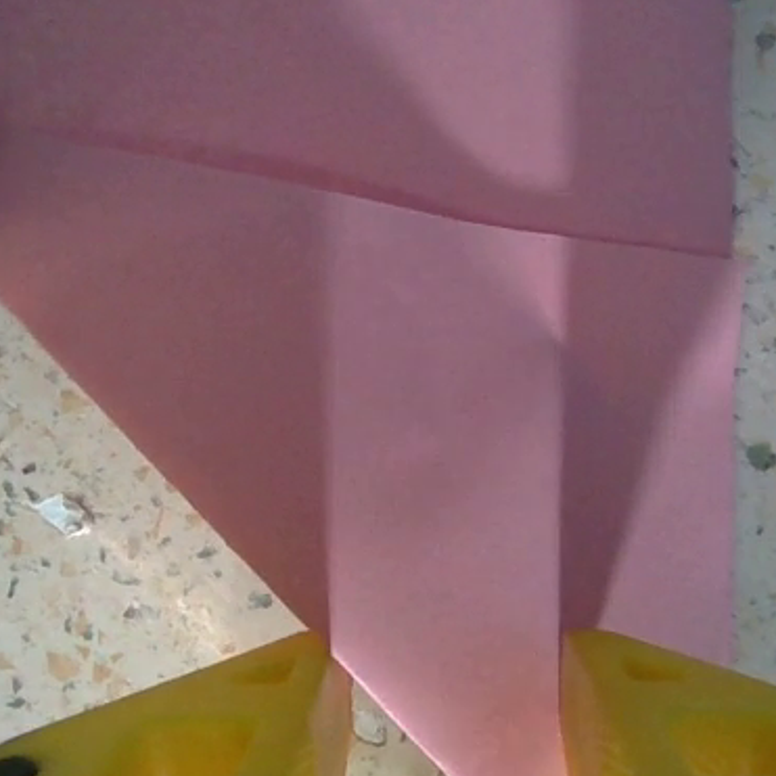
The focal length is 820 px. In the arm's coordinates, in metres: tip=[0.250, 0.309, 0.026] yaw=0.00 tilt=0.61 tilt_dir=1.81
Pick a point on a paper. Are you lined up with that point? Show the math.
Paper: pixel (264, 76)
Going straight down, the gripper lands at: (456, 668)
Gap right in the image ~ -0.020 m
Gap up in the image ~ 0.068 m
Image right, in the arm's axes = (cos(yaw), sin(yaw)) = (cos(0.00), sin(0.00)) = (1.000, 0.000)
Image up, in the arm's axes = (-sin(yaw), cos(yaw)) = (0.000, 1.000)
Move = gap right * image right + gap up * image up = -0.020 * (1.000, 0.000) + 0.068 * (0.000, 1.000) = (-0.020, 0.068) m
New position = tip + move = (0.250, 0.309) + (-0.020, 0.068) = (0.230, 0.377) m
Distance to move = sqrt((-0.020)**2 + 0.068**2) = 0.071 m
Lined up (within 0.02 m)? 0.071 >= 0.02, so no
